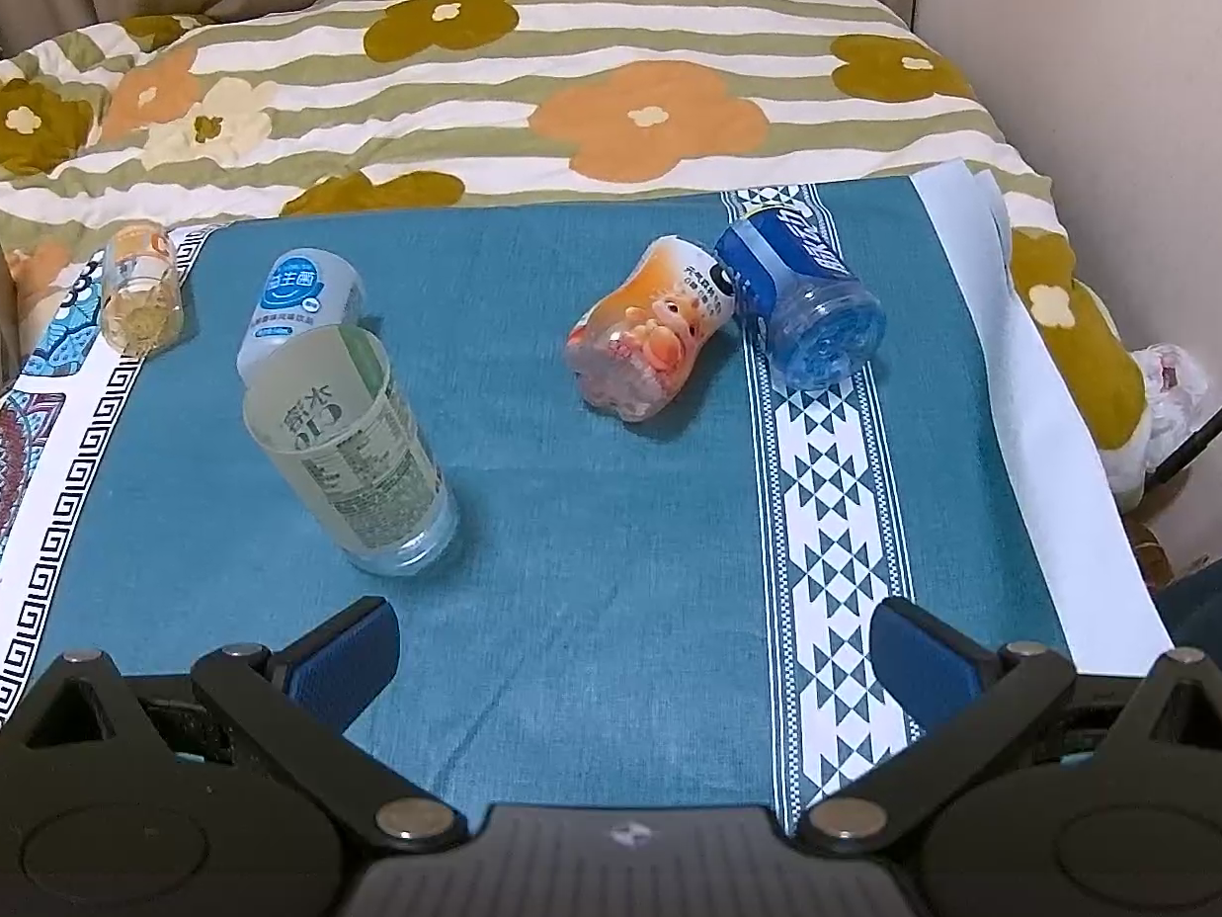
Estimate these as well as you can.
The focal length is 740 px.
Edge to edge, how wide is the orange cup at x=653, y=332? 5.4 centimetres
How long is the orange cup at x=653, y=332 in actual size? 9.9 centimetres
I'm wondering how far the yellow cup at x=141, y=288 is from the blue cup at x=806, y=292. 39.8 centimetres
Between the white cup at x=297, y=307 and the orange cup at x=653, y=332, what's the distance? 18.6 centimetres
